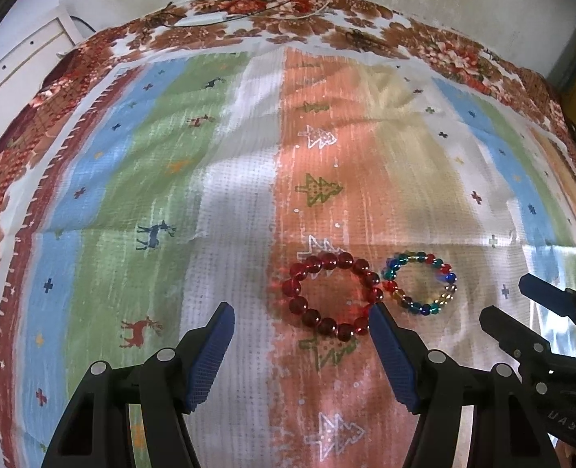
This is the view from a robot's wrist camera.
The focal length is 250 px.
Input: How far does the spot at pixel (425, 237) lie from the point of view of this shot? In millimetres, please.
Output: 202 millimetres
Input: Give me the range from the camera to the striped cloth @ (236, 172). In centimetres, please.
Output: 22.4 centimetres
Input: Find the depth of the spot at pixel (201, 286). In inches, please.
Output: 6.8 inches
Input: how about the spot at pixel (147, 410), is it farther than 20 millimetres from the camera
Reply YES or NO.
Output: YES
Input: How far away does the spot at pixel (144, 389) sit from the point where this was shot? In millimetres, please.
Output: 55 millimetres
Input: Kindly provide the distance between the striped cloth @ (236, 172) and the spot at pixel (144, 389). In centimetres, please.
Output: 19.8 centimetres
